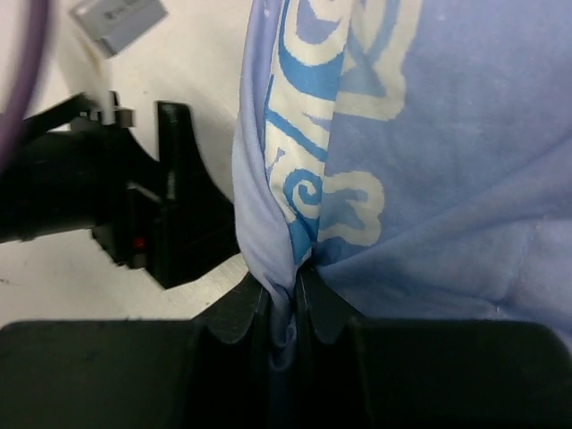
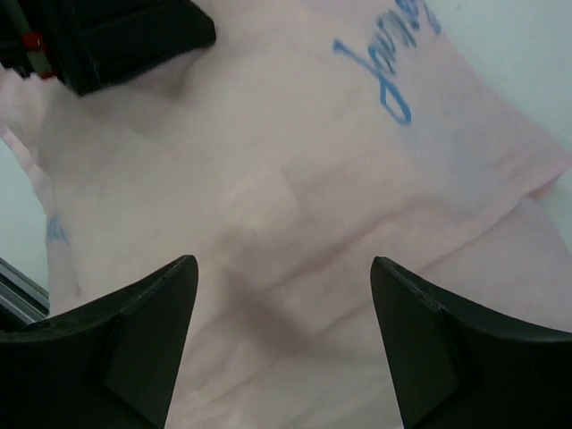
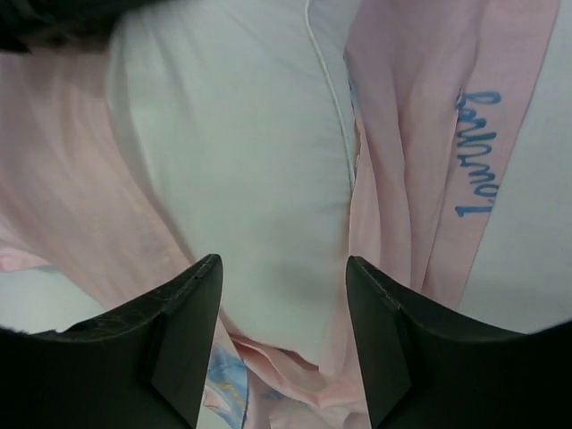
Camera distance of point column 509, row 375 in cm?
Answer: 4.4 cm
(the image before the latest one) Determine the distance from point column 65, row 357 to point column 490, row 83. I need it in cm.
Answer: 36.8 cm
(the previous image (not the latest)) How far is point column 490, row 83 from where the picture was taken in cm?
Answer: 31.1 cm
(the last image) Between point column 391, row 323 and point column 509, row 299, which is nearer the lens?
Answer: Point column 391, row 323
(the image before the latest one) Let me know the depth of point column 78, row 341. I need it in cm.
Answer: 6.7 cm
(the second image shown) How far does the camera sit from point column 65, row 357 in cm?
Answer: 6.3 cm
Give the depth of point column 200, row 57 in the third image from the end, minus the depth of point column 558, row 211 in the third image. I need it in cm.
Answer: 4.2 cm
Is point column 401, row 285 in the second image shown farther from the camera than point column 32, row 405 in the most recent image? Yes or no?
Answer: Yes
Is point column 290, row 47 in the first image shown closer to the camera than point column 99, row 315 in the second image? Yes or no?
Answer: No
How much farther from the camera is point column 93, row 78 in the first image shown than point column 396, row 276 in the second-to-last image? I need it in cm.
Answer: 6.4 cm
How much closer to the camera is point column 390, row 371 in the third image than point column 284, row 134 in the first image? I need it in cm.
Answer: 4.9 cm
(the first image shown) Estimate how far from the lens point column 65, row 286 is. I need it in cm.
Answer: 33.1 cm
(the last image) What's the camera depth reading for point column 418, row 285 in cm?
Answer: 29.9 cm
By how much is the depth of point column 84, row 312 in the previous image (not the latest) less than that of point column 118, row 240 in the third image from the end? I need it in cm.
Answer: 10.1 cm
